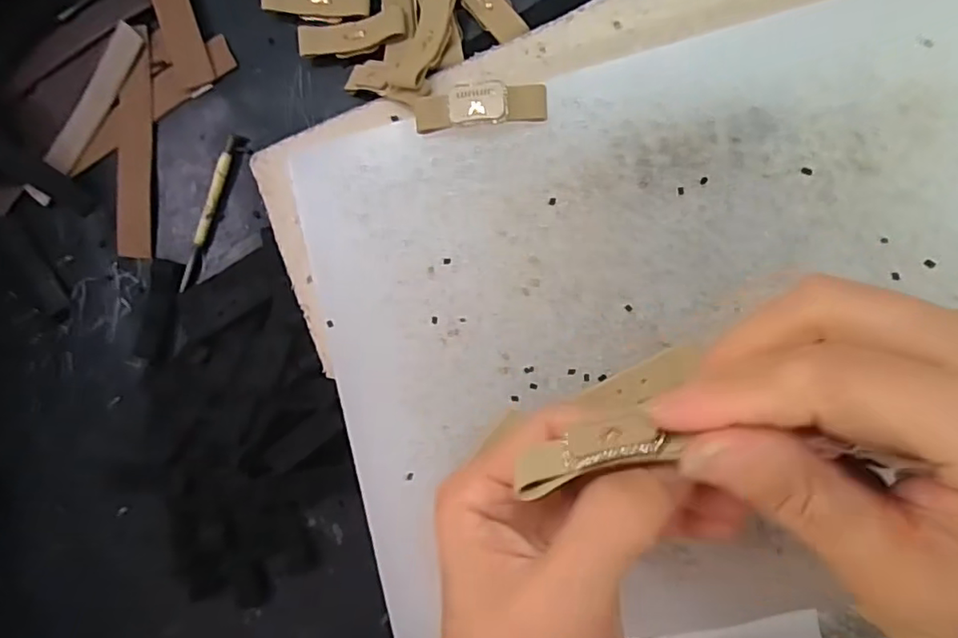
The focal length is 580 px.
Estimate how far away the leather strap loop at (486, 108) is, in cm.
25.7
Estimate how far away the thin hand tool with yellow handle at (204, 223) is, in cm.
33.1
